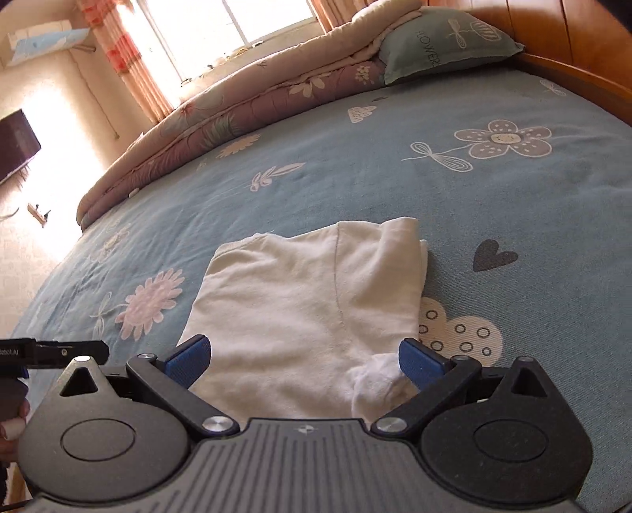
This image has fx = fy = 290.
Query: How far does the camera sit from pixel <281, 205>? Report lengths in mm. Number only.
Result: 427
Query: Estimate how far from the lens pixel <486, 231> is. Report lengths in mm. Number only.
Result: 231
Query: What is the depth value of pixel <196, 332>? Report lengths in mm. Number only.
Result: 261
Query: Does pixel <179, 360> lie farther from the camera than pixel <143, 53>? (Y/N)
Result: N.
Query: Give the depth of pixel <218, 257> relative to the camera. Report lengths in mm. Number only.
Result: 322
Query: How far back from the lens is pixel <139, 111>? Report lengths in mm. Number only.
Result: 2204
